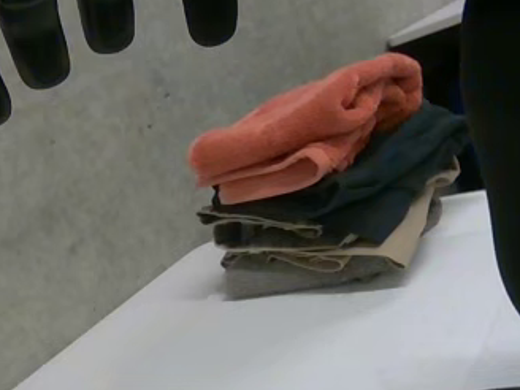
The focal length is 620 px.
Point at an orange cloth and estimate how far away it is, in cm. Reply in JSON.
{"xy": [309, 130], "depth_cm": 56.9}
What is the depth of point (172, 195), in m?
1.008
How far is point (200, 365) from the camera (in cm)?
60.2
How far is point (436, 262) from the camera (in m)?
0.614
